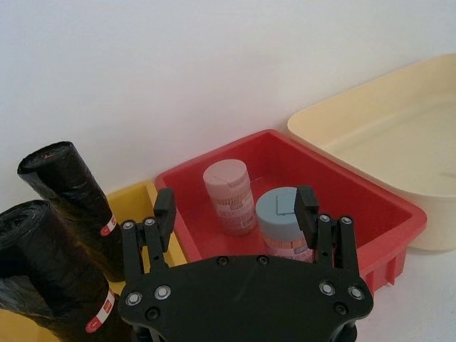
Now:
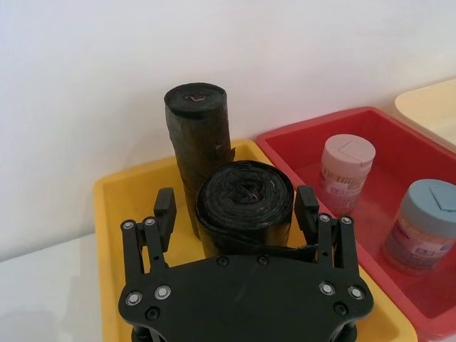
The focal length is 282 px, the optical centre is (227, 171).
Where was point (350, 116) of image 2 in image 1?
[248, 141]
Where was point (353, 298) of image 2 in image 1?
on the gripper
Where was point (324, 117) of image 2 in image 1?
[222, 147]
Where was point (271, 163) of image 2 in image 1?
hidden
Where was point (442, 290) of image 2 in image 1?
hidden
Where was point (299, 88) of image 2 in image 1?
[182, 127]
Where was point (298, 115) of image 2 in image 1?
[194, 150]
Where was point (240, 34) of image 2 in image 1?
[100, 96]
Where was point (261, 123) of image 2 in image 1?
[157, 164]
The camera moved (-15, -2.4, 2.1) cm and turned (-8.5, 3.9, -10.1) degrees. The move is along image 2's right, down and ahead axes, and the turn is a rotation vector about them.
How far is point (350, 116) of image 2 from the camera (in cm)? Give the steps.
In image 1: (248, 141)
Lens distortion: small
Corrected for the turn = (248, 141) rotated by (8.5, -3.9, 10.1) degrees = (238, 101)
Parallax in x = 238 − 350 = -112 px
Pixels from centre = 238 − 227 = 11 px
Depth = (focal length × move right − pixels from centre × move ahead) ÷ parallax = (282 × (-15) − 11 × 2.1) ÷ (-112) = (-4230 − 23.1) ÷ (-112) = -4253.1 ÷ (-112) = 38.0 cm
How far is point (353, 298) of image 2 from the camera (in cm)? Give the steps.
In image 1: it moves with the camera, so can't triangulate
Estimated depth ≈ 10.6 cm
